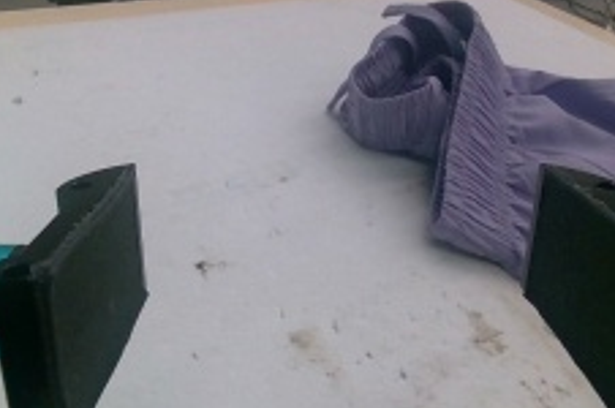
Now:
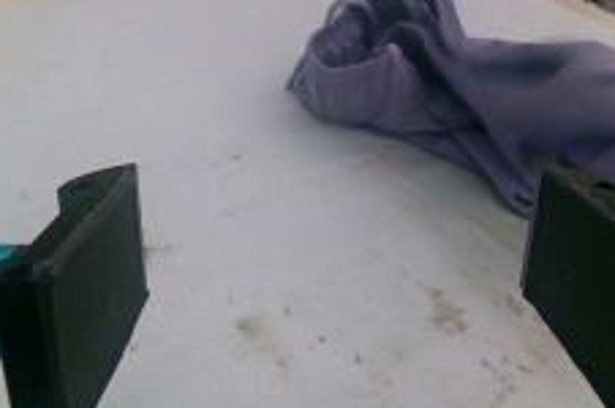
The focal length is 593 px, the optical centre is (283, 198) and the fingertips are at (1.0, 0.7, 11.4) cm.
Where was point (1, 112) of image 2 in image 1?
[65, 131]
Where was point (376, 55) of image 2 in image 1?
[417, 87]
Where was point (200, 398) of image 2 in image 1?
[257, 405]
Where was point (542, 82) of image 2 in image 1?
[579, 117]
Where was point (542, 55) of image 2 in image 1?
[583, 89]
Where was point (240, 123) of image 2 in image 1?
[287, 147]
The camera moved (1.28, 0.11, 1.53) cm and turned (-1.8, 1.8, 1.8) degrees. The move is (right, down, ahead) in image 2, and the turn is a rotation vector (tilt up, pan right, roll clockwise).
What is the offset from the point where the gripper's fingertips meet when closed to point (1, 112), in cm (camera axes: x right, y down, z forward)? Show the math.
Match in image 1: (65, 131)
Lens distortion: small
Corrected for the turn = (65, 131) rotated by (1.8, -1.8, -1.8) degrees = (40, 118)
Disparity in x = 40 − 1 = 39 px
Pixels from centre = 40 − 283 = -243 px
Depth = (focal length × move right − pixels from centre × move ahead) ÷ disparity = (593 × 1.28 − (-243) × 1.53) ÷ 39 = (759.04 − (-371.79)) ÷ 39 = 1130.83 ÷ 39 = 29.0 cm
Right of the camera = (x − centre x) × depth ÷ focal length = (1 − 283) × 29.0 ÷ 593 = -13.8 cm
Down from the camera = (y − centre y) × depth ÷ focal length = (112 − 198) × 29.0 ÷ 593 = -4.2 cm
From the fingertips = (right, down, depth) − fingertips = (-13.8, -4.2, 29.0) − (1.0, 0.7, 11.4) = (-14.8, -4.9, 17.6) cm
Between the fingers? no
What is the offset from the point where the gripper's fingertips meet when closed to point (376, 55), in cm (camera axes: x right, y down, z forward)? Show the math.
Match in image 1: (417, 87)
Lens distortion: small
Corrected for the turn = (417, 87) rotated by (1.8, -1.8, -1.8) degrees = (395, 65)
Disparity in x = 395 − 376 = 19 px
Pixels from centre = 395 − 283 = 112 px
Depth = (focal length × move right − pixels from centre × move ahead) ÷ disparity = (593 × 1.28 − 112 × 1.53) ÷ 19 = (759.04 − 171.36) ÷ 19 = 587.68 ÷ 19 = 30.9 cm
Right of the camera = (x − centre x) × depth ÷ focal length = (376 − 283) × 30.9 ÷ 593 = 4.8 cm
Down from the camera = (y − centre y) × depth ÷ focal length = (55 − 198) × 30.9 ÷ 593 = -7.5 cm
From the fingertips = (right, down, depth) − fingertips = (4.8, -7.5, 30.9) − (1.0, 0.7, 11.4) = (3.8, -8.2, 19.5) cm
Between the fingers? no
